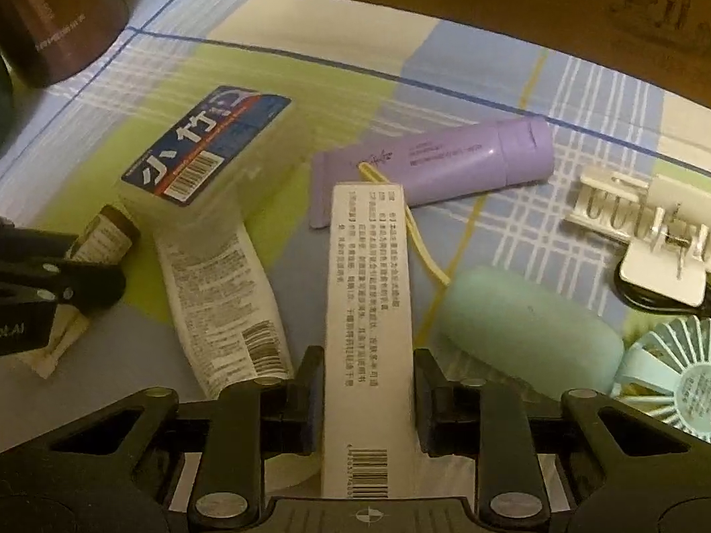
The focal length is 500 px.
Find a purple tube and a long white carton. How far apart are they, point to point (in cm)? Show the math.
Purple tube: pixel (457, 162), depth ≈ 21.2 cm
Long white carton: pixel (368, 307), depth ≈ 14.0 cm
Gap across the image ≈ 6.5 cm
Depth gap = 21.2 - 14.0 = 7.2 cm
Total distance = √(gap across the image² + depth gap²) = √(6.5² + 7.2²) = 9.7 cm
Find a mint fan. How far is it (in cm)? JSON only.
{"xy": [705, 401], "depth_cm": 12.9}
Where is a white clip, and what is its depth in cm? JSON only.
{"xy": [665, 226], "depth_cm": 16.2}
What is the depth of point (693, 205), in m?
0.156
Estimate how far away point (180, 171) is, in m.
0.204
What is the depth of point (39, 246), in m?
0.196
